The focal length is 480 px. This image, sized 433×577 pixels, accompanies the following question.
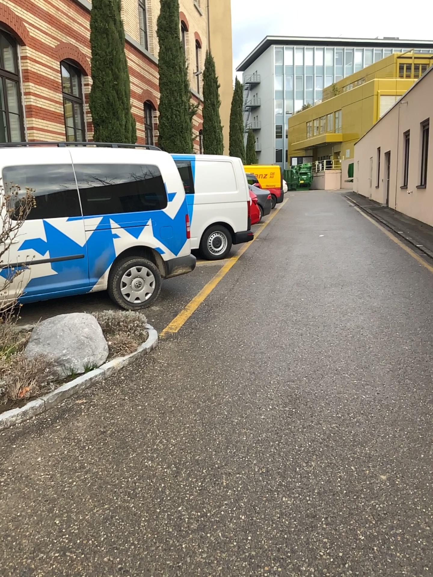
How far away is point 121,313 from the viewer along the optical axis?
4.71 m

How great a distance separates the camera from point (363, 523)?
2.17 m

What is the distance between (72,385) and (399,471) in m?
2.25

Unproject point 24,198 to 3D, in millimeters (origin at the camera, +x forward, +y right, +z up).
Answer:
(3604, -1433, 630)

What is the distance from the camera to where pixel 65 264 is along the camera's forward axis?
16.3 feet

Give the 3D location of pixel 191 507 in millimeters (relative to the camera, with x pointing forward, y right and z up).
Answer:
(2275, -113, -1067)

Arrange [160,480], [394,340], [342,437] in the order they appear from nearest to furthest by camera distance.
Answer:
[160,480] → [342,437] → [394,340]

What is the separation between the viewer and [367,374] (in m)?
3.73

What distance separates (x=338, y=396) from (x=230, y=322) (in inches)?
70.3

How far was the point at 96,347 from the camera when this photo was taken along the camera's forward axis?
12.2ft

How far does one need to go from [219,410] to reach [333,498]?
3.47 ft

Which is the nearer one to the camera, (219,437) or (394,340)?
(219,437)

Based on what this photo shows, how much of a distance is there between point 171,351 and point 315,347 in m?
1.29

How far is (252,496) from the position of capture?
7.72 feet

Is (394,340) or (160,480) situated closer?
(160,480)

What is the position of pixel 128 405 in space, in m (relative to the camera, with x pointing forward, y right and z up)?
(3.27, -0.59, -0.84)

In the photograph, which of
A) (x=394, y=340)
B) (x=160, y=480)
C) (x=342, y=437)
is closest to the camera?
(x=160, y=480)

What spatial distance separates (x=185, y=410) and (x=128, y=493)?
886 millimetres

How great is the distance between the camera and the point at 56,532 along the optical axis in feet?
6.97

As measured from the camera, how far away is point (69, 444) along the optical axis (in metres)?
2.82

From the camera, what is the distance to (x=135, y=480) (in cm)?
248

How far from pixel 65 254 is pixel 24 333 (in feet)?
4.40
